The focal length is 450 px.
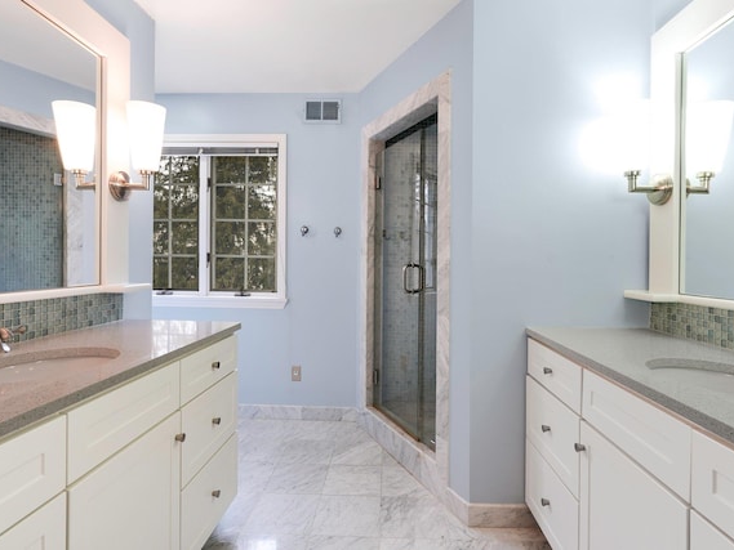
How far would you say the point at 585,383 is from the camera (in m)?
1.39

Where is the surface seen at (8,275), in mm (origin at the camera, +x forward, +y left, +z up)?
(1387, 1093, 0)

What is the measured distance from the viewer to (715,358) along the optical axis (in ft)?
4.32

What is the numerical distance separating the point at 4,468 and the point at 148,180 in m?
1.52

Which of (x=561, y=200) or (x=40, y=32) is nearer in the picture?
(x=40, y=32)

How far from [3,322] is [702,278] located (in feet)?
7.75

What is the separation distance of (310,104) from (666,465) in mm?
2887

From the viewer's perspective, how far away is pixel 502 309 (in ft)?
6.19

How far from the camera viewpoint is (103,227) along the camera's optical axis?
1.81 meters

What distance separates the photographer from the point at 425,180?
2.56 metres

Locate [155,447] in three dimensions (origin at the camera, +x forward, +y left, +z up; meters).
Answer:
(1.29, 0.60, -0.49)

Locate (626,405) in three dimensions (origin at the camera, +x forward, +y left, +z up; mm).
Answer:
(1162, -683, -343)

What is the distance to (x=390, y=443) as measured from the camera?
267cm

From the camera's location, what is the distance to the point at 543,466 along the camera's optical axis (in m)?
1.70

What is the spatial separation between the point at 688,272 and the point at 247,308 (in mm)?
2585

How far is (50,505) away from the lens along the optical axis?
895 millimetres

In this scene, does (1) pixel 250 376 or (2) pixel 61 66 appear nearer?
(2) pixel 61 66

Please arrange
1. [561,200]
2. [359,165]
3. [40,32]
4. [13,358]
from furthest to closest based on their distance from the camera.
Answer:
[359,165] > [561,200] > [40,32] > [13,358]

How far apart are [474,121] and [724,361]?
4.04 feet

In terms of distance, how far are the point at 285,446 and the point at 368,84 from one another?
2.37 meters

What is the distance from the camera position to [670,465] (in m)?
0.98

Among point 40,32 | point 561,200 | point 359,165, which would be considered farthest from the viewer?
point 359,165

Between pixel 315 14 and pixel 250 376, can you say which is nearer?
pixel 315 14
